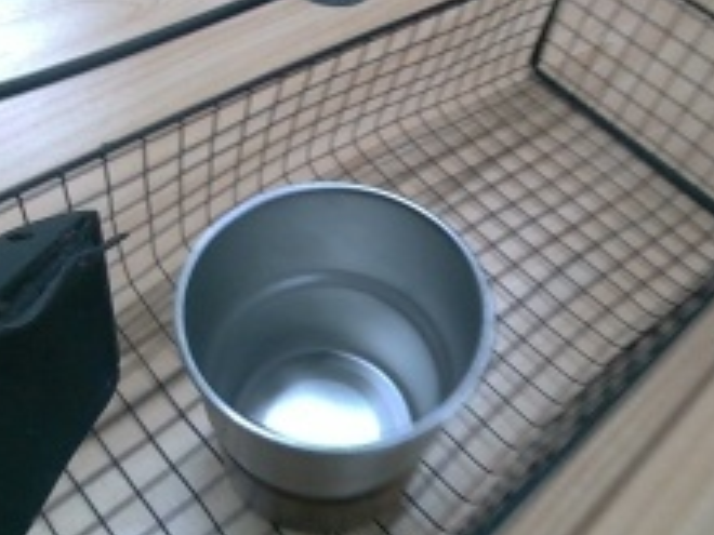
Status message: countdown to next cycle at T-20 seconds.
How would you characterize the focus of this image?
The image is somewhat soft and blurry.
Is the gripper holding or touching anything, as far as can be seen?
No, the gripper does not appear to be holding anything.
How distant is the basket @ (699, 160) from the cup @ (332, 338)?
approximately 22.4 cm
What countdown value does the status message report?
The status message reports a countdown value of T-20 seconds.
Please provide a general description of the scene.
A cylindrical metal cup, open at the top, stands inside a black wire mesh basket. The basket rests on a light wood-grain surface, and a dark angular object is visible at the left edge of the view.
